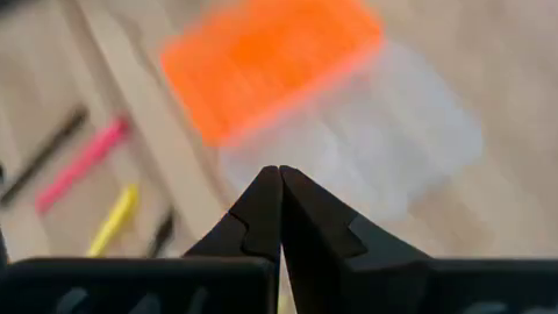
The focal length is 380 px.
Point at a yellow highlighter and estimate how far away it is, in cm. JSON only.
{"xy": [124, 206], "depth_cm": 37.5}
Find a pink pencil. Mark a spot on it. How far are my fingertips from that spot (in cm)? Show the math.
Where the fingertips would meet: at (277, 180), depth ≈ 10.9 cm
Pink pencil: at (108, 137), depth ≈ 41.0 cm
Forward = object depth - fingertip depth = 41.0 - 10.9 = 30.1 cm
Right of the fingertips ≈ -15.4 cm
Down from the fingertips ≈ 0.5 cm
Straight-line distance = √(forward² + right² + down²) = √(30.1² + (-15.4)² + 0.5²) = 33.8 cm
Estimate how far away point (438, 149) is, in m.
0.358
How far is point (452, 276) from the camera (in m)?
0.035
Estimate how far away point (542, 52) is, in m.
0.377
